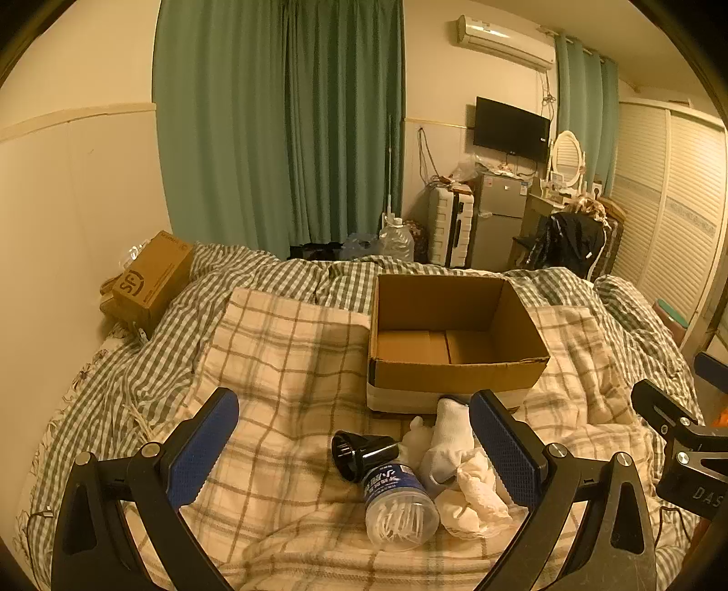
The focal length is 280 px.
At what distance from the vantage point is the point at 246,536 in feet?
0.657

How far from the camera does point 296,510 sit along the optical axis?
0.228 m

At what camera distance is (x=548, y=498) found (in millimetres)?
47

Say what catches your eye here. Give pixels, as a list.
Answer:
- cream cloth [478,498]
- white sock [448,438]
- checked duvet [282,272]
- fridge [498,218]
- black nozzle [361,452]

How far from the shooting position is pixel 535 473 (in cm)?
5.9
